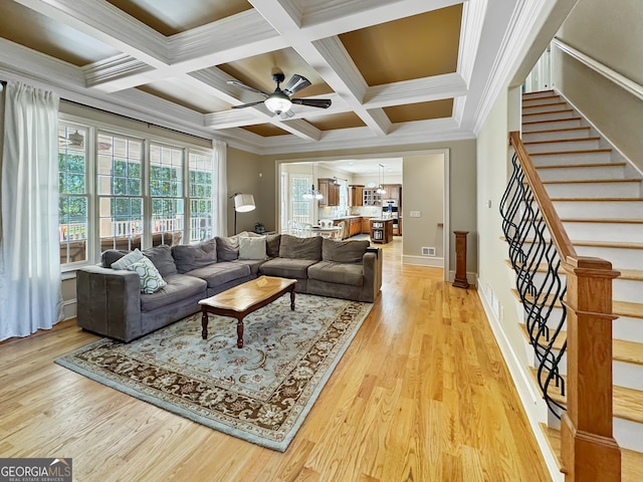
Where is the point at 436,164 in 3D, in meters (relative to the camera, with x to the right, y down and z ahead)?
(2.73, -1.82, 6.83)

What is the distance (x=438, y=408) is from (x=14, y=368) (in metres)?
3.48

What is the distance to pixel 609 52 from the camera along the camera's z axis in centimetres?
299

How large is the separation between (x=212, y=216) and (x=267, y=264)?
5.77ft

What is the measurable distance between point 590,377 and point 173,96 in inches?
203

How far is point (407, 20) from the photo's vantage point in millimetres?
2420

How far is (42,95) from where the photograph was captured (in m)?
3.21

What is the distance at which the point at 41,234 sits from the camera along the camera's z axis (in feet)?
10.7

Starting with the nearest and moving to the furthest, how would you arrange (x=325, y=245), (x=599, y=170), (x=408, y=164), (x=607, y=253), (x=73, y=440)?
1. (x=73, y=440)
2. (x=607, y=253)
3. (x=599, y=170)
4. (x=325, y=245)
5. (x=408, y=164)

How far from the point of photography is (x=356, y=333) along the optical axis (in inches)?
127

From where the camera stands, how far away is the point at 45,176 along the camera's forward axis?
3.28 metres

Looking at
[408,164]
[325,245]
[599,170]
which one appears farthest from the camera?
[408,164]

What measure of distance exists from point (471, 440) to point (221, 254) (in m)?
4.34

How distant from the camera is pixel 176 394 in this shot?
2.15 m

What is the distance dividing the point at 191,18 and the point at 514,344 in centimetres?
386

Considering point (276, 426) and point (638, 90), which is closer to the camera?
point (276, 426)

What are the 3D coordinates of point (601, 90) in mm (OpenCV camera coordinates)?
(3081, -1654, 3172)

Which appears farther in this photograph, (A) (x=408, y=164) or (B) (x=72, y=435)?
(A) (x=408, y=164)

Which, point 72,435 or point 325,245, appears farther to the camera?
point 325,245

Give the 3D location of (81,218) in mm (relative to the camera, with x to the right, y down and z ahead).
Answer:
(-3152, -297, 3789)

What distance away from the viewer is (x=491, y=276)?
3555mm

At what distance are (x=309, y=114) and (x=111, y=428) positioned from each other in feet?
13.6

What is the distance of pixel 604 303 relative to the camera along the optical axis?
117 centimetres
